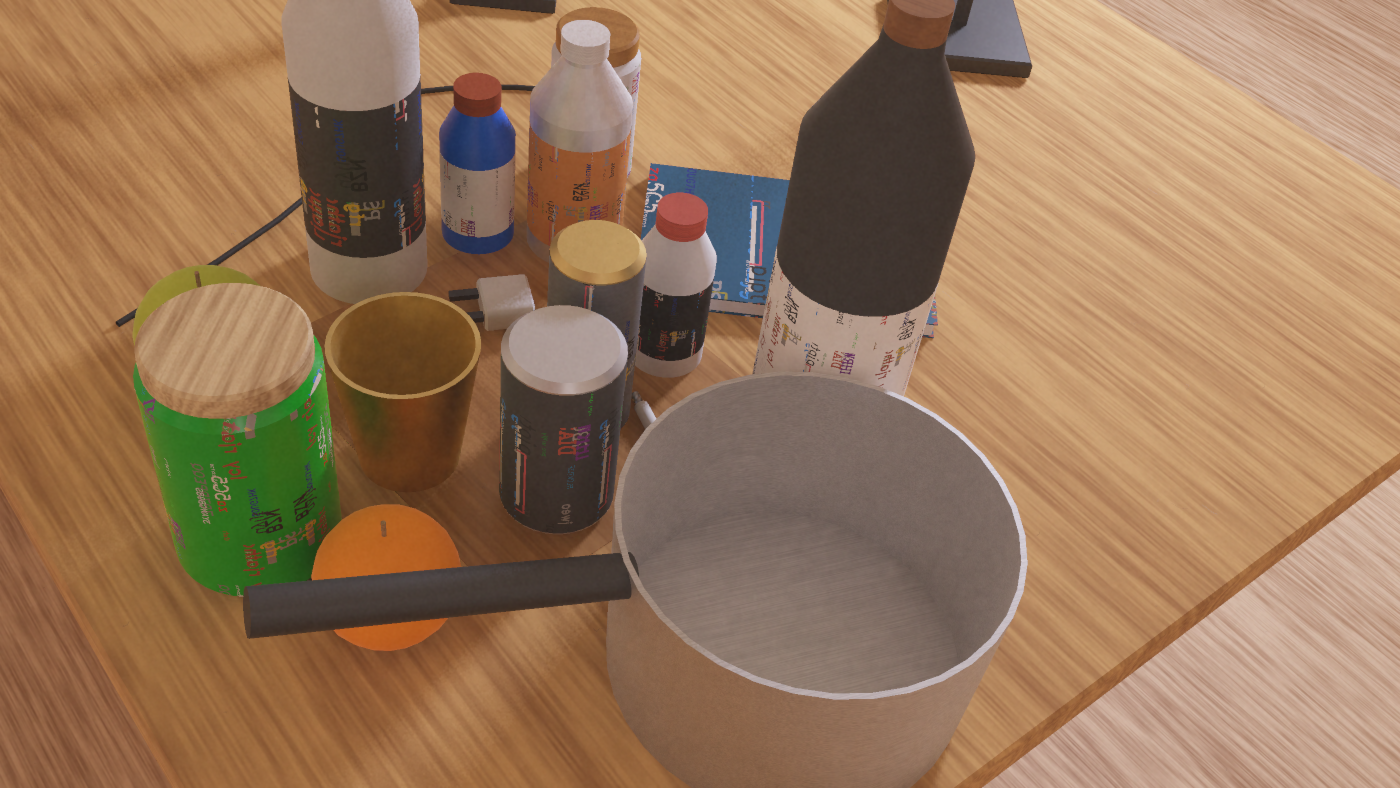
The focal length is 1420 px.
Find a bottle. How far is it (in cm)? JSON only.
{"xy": [870, 209], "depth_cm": 67.8}
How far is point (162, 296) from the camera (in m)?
0.80
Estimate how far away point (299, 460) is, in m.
0.69
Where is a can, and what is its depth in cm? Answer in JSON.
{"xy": [560, 417], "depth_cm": 72.8}
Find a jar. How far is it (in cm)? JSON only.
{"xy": [238, 433], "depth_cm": 65.7}
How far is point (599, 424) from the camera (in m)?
0.74
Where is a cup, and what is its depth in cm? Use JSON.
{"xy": [405, 363], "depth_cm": 82.2}
